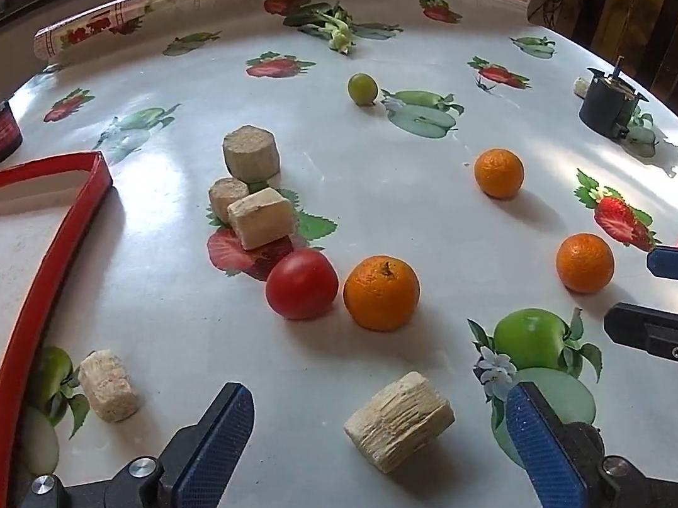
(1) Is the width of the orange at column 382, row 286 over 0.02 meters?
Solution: yes
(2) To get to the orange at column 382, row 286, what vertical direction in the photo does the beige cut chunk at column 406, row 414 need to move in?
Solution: up
